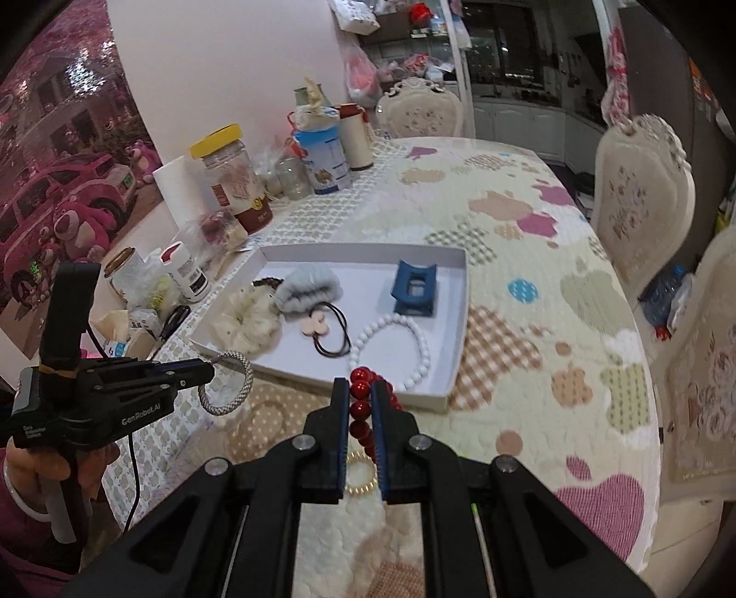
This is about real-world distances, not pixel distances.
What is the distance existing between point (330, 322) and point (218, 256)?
1.067 ft

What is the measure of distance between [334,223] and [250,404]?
1.211ft

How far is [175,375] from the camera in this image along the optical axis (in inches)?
7.15

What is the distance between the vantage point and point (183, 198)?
0.483 metres

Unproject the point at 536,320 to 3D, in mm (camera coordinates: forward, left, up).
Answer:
(274, -207, -6)

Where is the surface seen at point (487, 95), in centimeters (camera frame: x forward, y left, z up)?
(230.5, -157.3, 260.8)

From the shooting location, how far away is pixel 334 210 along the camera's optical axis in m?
0.560

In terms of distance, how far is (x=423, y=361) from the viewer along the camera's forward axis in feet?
0.878

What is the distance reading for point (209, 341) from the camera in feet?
1.223

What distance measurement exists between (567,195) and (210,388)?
744mm

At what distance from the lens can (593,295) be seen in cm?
27.0

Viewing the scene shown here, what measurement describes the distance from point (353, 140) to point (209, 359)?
623mm

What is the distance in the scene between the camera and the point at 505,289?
314mm

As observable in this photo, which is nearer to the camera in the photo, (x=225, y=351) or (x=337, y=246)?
(x=225, y=351)

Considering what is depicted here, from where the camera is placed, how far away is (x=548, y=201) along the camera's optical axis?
43.3cm

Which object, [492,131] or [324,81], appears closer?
[324,81]

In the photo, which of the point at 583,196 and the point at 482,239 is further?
the point at 583,196

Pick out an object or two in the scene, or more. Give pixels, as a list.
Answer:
- red bead bracelet (360, 407)
